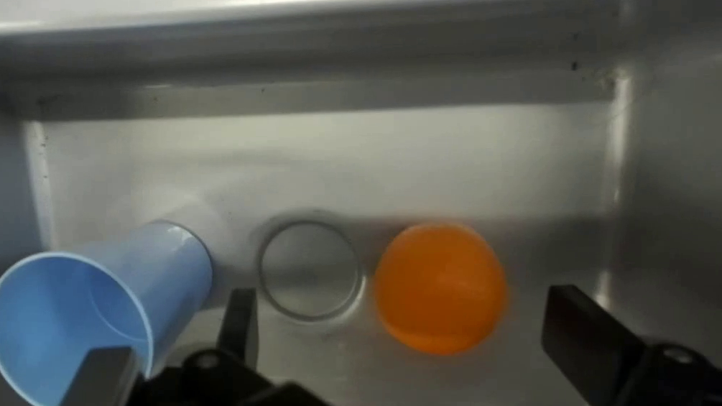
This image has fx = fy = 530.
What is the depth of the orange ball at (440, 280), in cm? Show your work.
Real span ≈ 3.9 cm
Edge pixels: (440, 223), (440, 355)
Span in pixels = 355 - 223 = 132 px
Distance = focal length · real span / span in pixels = 530 · 3.9 / 132 = 15.7 cm
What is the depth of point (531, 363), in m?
0.19
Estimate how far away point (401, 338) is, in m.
0.16
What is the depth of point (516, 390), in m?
0.19
